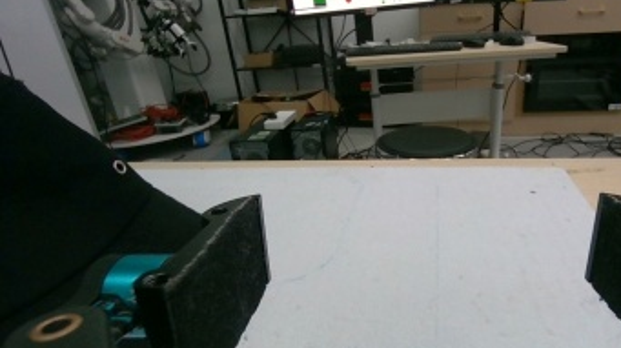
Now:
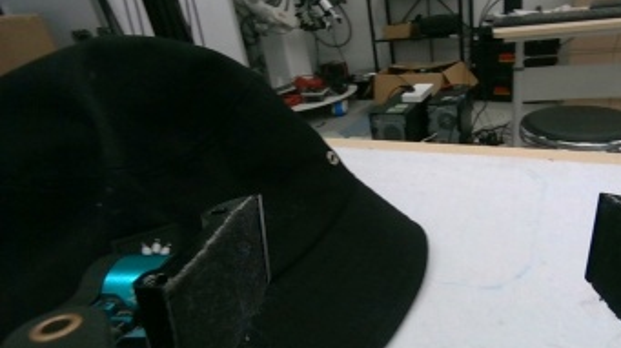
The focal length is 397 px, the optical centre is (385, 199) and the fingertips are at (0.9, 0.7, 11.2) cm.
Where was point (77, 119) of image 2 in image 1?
out of view
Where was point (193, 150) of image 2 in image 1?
out of view
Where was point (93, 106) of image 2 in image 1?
out of view
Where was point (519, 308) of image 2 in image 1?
[318, 293]
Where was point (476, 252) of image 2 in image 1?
[287, 250]
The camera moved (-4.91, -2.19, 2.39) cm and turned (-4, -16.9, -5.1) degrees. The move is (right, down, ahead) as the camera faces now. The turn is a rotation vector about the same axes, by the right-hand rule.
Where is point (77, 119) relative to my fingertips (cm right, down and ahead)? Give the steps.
Same point in image 1: out of view, so can't triangulate
Depth by eye: about 18.4 cm
Right of the camera: about -14.5 cm
Down from the camera: about -3.8 cm
From the fingertips = (right, down, depth) - fingertips = (-14.5, -3.8, 18.4) - (0.9, 0.7, 11.2) = (-15.4, -4.5, 7.2) cm
If I closed now, would that point be between the fingertips? no
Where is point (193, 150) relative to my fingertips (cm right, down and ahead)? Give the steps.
Same point in image 1: out of view, so can't triangulate
Depth by eye: about 21.7 cm
Right of the camera = (x - centre x) * depth / focal length = (193 - 385) * 21.7 / 397 = -10.5 cm
Down from the camera = (y - centre y) * depth / focal length = (150 - 199) * 21.7 / 397 = -2.7 cm
From the fingertips = (right, down, depth) - fingertips = (-10.5, -2.7, 21.7) - (0.9, 0.7, 11.2) = (-11.4, -3.4, 10.5) cm
If I closed now, would that point be between the fingertips? no
